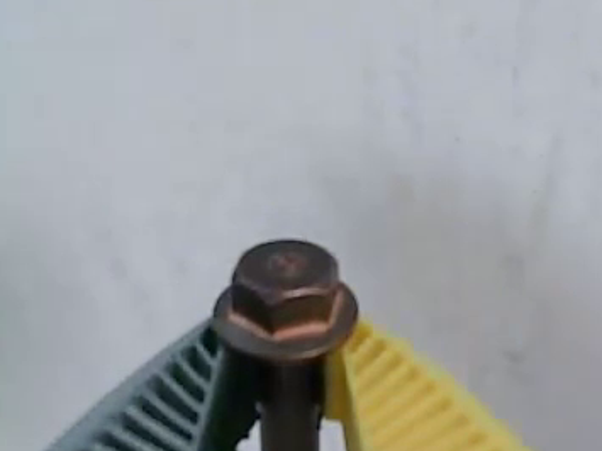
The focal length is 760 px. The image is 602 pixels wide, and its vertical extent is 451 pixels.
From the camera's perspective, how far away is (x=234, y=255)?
0.898ft

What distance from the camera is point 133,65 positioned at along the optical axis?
11.29 inches

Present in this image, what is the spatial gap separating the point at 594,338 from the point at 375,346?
0.16m

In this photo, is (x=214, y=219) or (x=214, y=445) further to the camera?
(x=214, y=219)

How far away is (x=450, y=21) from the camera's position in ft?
0.87

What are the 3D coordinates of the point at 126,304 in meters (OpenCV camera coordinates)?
(-0.063, 0.028, 0.279)

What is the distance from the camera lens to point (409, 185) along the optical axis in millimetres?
265

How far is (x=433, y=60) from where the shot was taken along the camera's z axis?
266 millimetres

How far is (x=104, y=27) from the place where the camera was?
0.952ft

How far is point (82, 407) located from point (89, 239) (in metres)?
0.06

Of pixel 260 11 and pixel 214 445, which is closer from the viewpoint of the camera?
pixel 214 445

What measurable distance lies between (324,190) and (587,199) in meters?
0.09

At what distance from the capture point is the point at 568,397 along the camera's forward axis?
0.818 ft

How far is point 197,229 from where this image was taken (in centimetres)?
27.7

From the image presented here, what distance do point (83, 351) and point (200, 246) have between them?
56 mm

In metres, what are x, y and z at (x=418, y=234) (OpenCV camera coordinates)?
(0.041, 0.003, 0.263)

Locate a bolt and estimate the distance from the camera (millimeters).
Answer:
(285, 300), 110 millimeters
